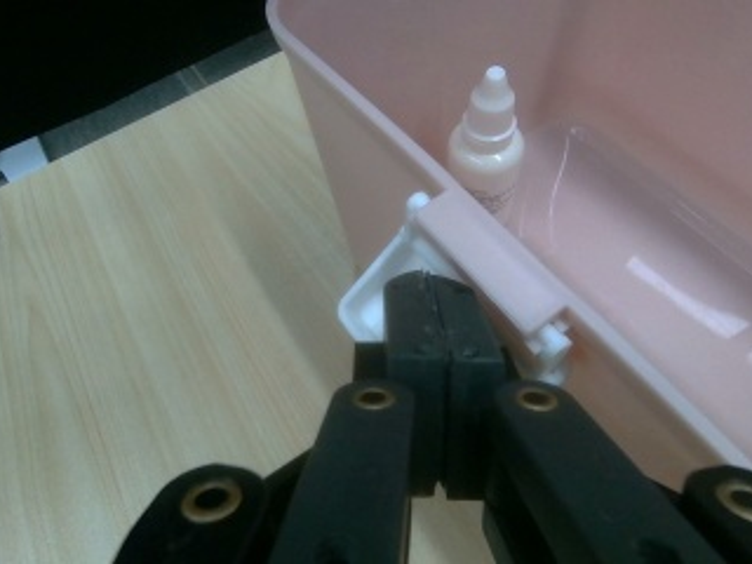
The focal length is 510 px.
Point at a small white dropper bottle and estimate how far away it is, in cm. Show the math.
Location: (487, 139)
Endpoints: (453, 131), (522, 148)
Span in pixels = sqrt((522 - 453)^2 + (148 - 131)^2) = 71 px
True span ≈ 2.7 cm
Distance = focal length * true span / span in pixels = 510 * 2.7 / 71 = 19.4 cm
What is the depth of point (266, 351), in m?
0.226
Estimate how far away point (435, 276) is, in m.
0.090
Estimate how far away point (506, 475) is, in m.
0.068
